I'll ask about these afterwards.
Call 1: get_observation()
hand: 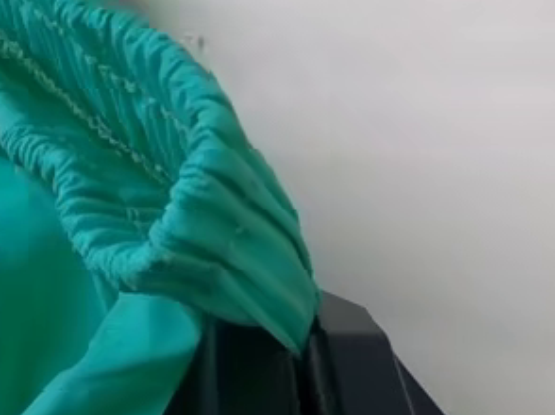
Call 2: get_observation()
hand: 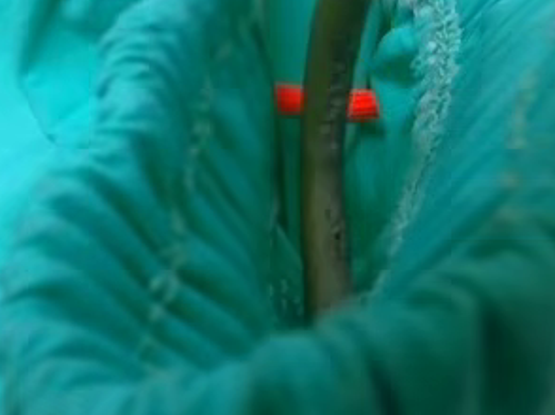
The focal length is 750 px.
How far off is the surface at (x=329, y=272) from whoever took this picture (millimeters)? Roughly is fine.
approximately 96 mm
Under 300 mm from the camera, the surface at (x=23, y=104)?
yes
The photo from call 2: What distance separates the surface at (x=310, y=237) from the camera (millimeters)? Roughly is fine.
approximately 96 mm
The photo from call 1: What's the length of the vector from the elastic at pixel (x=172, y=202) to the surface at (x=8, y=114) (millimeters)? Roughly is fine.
approximately 28 mm
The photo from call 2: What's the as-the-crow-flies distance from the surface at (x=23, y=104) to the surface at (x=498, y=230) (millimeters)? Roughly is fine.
approximately 89 mm
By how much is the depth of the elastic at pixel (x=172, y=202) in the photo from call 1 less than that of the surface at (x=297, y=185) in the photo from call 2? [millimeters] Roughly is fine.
25 mm
